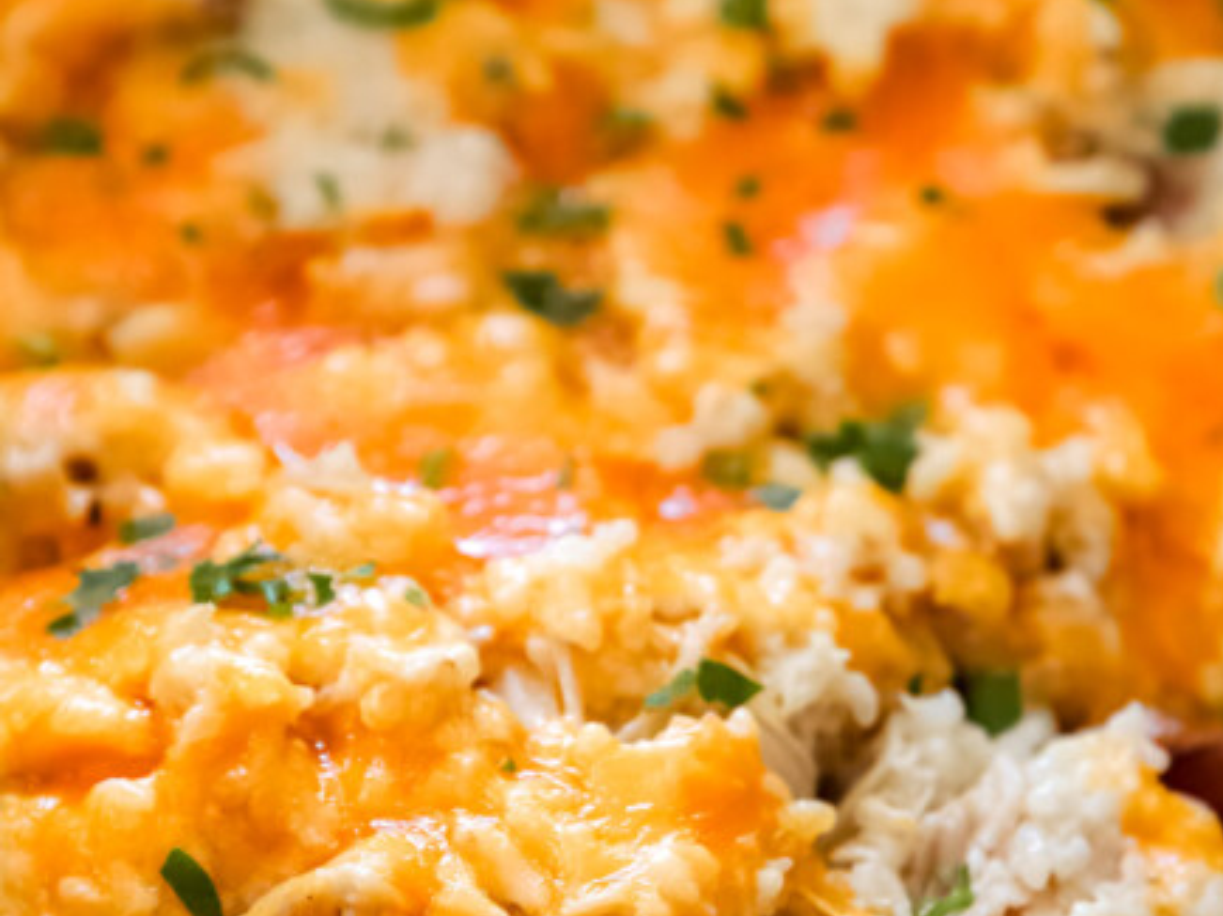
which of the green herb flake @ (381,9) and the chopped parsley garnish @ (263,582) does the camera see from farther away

The green herb flake.

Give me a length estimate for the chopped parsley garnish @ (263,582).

1.5 centimeters.

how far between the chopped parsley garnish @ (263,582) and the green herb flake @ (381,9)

8.9 centimeters.

